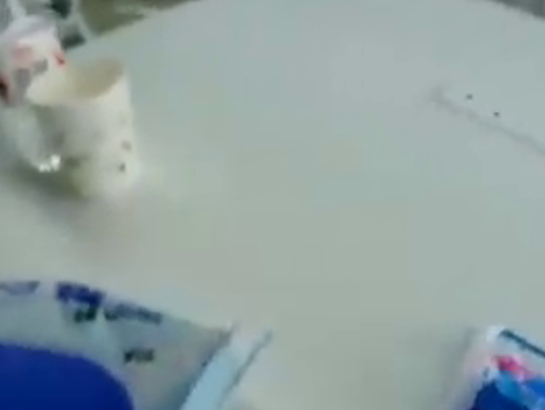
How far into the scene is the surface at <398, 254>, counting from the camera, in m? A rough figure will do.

Approximately 0.25m.

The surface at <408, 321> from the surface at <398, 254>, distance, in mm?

Approximately 46mm.

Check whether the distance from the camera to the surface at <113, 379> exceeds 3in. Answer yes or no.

Yes.

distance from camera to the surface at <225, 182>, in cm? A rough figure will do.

Approximately 30cm.

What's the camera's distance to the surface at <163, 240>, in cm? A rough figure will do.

Approximately 26cm.

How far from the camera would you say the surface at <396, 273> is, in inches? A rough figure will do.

Approximately 9in.

